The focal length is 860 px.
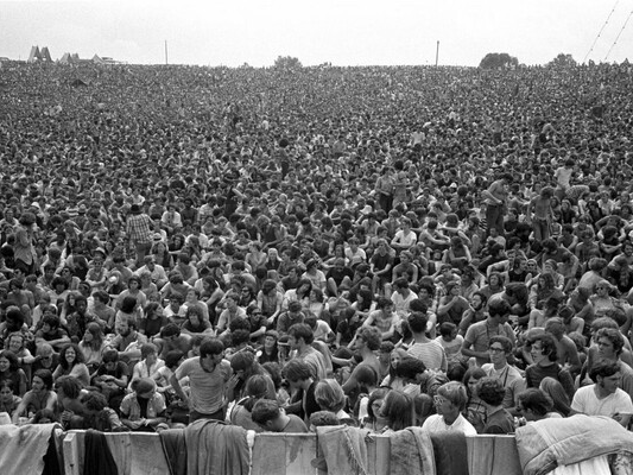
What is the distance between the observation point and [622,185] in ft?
51.7

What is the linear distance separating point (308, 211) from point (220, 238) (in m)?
2.32

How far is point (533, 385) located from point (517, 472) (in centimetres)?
161

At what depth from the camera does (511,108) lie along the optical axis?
34.4 meters

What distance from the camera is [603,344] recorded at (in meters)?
6.31

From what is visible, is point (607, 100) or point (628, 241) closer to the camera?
point (628, 241)

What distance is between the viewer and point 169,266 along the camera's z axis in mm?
12473

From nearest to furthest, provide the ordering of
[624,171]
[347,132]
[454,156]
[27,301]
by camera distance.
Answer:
1. [27,301]
2. [624,171]
3. [454,156]
4. [347,132]

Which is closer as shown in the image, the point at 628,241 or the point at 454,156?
the point at 628,241

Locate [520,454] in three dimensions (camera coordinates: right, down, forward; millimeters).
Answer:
(1179, 1251, 4953)

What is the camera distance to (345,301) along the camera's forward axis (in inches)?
400

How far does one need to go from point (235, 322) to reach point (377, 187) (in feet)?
28.1

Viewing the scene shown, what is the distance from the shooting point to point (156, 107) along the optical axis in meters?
45.4

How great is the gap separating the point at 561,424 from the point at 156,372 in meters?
4.24

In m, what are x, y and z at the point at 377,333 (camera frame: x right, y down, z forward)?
(0.53, 0.84, 7.53)

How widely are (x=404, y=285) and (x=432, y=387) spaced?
140 inches

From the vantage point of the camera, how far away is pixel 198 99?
48.5 metres

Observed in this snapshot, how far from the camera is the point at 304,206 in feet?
49.0

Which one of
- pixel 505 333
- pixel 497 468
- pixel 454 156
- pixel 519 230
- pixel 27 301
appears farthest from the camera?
pixel 454 156

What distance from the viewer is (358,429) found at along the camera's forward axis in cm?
509

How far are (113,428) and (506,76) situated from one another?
46535 mm

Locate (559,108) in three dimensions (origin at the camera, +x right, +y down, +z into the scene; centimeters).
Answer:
(924, -489, 3259)

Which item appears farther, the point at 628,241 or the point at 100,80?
the point at 100,80
